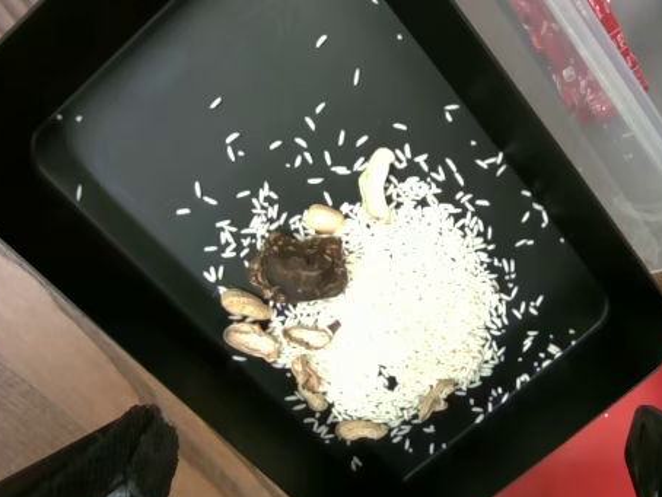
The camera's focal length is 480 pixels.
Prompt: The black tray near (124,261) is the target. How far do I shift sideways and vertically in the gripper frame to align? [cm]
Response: The sideways and vertical offset from the gripper's axis to the black tray near (124,261) is 12.8 cm left and 2.3 cm down.

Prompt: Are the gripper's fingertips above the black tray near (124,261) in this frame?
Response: No.

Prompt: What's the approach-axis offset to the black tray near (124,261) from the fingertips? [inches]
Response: The gripper's remaining advance to be level with the black tray near (124,261) is 4.9 in.

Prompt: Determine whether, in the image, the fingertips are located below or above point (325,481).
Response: The fingertips appear above point (325,481) in the image.

